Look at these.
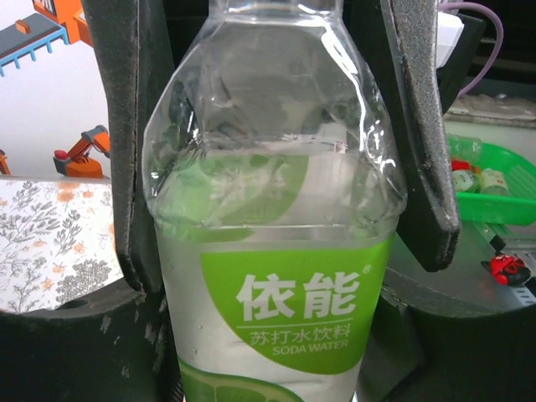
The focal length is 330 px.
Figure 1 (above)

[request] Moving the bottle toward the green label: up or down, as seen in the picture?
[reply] down
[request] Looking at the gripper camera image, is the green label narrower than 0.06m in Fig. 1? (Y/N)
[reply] Y
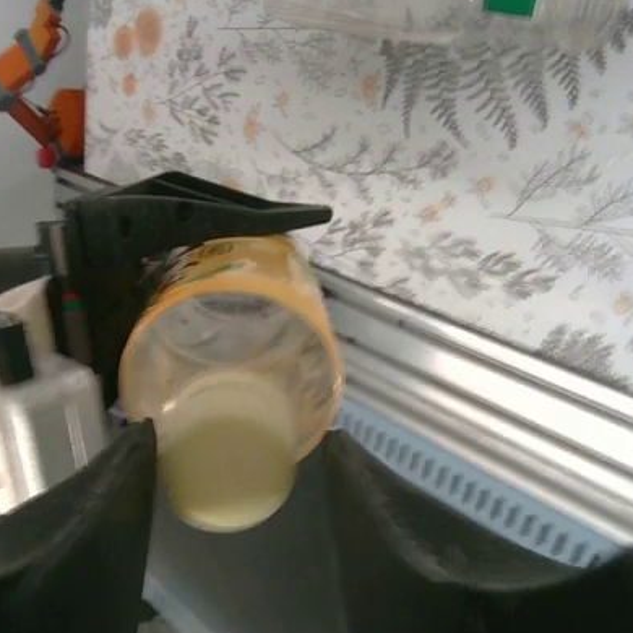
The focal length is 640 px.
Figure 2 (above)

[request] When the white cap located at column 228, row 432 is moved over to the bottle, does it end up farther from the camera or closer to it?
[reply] farther
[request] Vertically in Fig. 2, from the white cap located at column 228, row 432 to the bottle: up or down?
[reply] up
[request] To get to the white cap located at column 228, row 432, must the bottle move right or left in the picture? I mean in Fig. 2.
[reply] left
